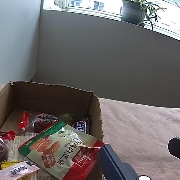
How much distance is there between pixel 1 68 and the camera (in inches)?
15.77

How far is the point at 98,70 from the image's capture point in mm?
828

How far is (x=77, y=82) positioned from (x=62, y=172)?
0.705m

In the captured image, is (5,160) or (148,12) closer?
(5,160)

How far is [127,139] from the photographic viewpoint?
0.311 m

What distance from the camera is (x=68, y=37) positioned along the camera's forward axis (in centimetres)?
74.9

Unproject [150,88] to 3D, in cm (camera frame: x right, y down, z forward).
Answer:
(33.8, -1.6, 87.8)

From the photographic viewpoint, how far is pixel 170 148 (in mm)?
151

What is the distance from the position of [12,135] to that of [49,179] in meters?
0.082

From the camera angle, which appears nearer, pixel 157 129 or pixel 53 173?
pixel 53 173

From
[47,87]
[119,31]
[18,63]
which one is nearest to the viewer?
[47,87]

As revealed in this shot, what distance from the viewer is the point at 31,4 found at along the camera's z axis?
21.32 inches

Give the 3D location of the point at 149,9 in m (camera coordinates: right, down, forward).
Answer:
(0.280, -0.347, 0.637)

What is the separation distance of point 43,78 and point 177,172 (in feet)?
2.449

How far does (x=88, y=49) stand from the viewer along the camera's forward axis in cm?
78.1

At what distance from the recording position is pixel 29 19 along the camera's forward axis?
56.4 cm

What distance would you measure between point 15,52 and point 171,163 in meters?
0.524

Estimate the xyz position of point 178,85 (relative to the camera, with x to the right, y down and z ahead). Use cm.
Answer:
(53.1, -3.5, 87.7)

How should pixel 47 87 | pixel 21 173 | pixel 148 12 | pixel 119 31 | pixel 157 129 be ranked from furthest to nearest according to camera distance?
pixel 119 31
pixel 148 12
pixel 157 129
pixel 47 87
pixel 21 173

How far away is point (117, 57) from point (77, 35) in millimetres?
220

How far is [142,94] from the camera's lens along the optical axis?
35.28 inches

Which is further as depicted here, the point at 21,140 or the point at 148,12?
the point at 148,12

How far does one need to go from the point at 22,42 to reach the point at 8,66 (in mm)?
132
